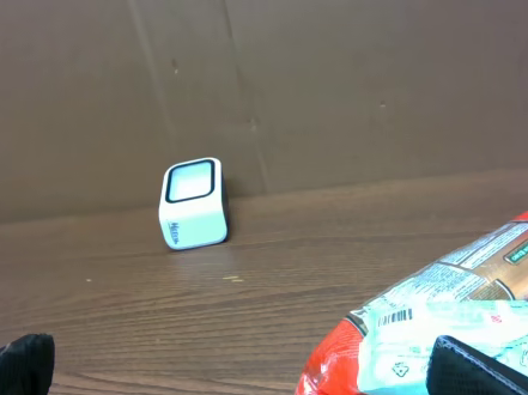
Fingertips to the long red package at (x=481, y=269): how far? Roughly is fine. 11 in
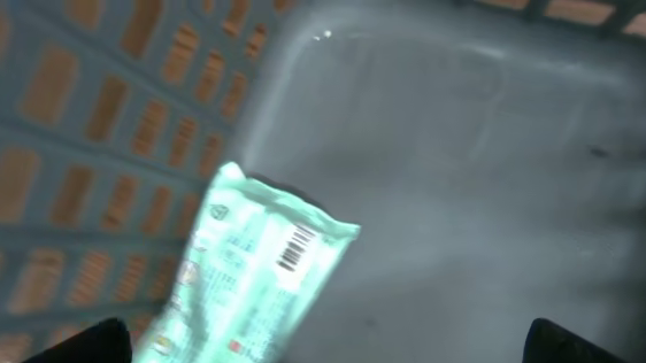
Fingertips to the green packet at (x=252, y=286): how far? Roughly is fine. 4 in
